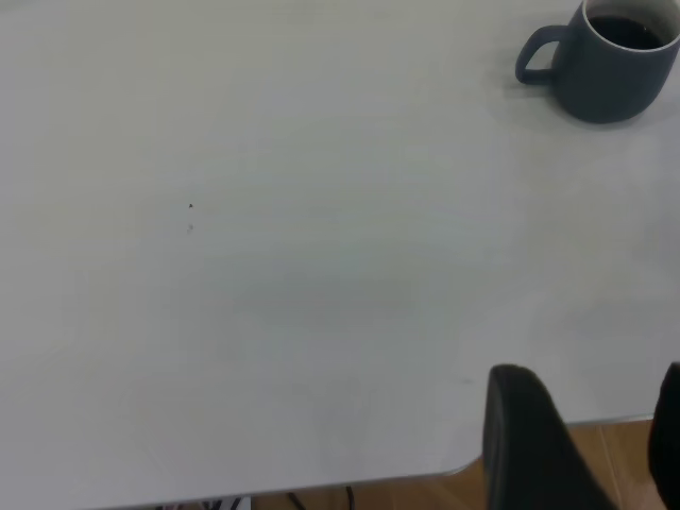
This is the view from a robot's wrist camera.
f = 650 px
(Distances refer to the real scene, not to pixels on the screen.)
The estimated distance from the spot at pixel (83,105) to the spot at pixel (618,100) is 18.3 inches.
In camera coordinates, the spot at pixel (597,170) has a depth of 21.7 inches.
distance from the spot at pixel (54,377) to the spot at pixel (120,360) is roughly 1.9 inches
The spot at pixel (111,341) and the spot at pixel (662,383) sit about 16.0 inches from each other.
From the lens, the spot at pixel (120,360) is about 19.3 inches away.
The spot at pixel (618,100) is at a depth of 21.4 inches.
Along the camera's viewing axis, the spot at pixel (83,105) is 23.4 inches out.
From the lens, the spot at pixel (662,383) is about 18.6 inches away.
